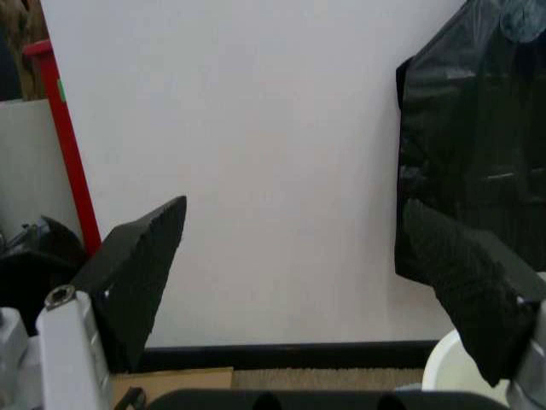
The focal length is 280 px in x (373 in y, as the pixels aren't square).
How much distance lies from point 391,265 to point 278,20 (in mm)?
386

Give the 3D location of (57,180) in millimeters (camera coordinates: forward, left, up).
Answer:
(689, 542, 50)

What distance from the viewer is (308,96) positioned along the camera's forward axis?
1.540 feet

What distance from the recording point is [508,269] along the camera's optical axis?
0.082 metres

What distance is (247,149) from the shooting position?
49.9cm

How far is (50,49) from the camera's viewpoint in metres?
0.574

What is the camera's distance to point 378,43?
443 mm

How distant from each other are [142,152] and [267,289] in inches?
12.31

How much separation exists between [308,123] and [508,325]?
424 mm

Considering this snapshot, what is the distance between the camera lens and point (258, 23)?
450mm

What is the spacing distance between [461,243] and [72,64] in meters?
0.611

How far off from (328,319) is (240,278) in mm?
191

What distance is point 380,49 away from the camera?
445 mm

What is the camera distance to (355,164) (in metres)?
0.490

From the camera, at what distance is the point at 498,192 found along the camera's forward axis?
0.441 m

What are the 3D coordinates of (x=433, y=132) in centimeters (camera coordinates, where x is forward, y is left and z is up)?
(43.2, -25.4, 8.8)

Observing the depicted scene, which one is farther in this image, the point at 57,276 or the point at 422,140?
the point at 57,276

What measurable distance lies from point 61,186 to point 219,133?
1.591ft

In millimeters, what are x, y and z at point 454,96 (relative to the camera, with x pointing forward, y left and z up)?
(409, -271, 124)

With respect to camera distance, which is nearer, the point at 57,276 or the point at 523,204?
the point at 523,204

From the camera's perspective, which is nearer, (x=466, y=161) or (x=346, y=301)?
(x=466, y=161)
